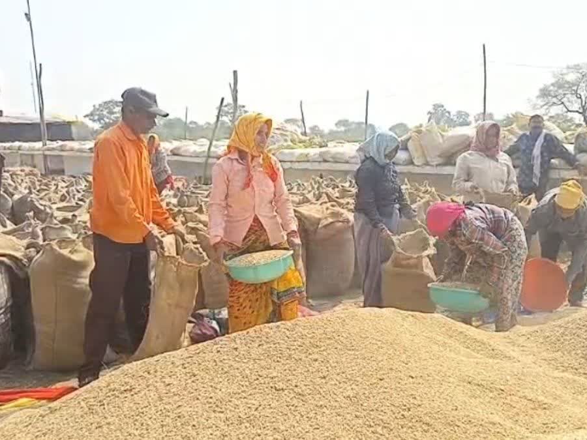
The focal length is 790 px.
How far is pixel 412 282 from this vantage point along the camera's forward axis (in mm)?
4610

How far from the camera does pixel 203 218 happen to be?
5116 mm

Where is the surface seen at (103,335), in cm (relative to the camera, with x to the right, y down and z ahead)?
(-89, 54, 372)

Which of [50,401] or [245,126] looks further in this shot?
[245,126]

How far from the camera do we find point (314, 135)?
63.6 ft

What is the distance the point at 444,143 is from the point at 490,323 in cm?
466

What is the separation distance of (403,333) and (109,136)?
5.40 ft

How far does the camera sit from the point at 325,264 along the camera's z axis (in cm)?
574

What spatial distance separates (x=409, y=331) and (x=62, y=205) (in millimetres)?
3744

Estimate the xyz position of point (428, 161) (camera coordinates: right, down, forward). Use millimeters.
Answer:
(1550, -665, 8964)

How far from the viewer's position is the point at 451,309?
3.91m

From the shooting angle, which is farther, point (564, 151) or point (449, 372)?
point (564, 151)

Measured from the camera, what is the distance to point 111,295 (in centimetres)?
369

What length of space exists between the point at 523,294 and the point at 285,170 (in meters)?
6.91

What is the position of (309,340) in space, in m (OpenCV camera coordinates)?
(0.05, 0.38, 2.45)

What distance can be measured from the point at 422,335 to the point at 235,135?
54.3 inches

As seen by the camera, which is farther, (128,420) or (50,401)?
(50,401)

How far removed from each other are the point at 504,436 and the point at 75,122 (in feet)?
77.8

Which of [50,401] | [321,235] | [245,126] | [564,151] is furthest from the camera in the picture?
[564,151]

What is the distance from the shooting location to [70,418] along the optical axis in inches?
90.1

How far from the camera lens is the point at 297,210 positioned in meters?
5.67

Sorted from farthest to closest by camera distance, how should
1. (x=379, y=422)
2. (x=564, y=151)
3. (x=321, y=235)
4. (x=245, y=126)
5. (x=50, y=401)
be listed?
(x=564, y=151), (x=321, y=235), (x=245, y=126), (x=50, y=401), (x=379, y=422)

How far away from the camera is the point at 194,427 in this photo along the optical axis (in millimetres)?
2072
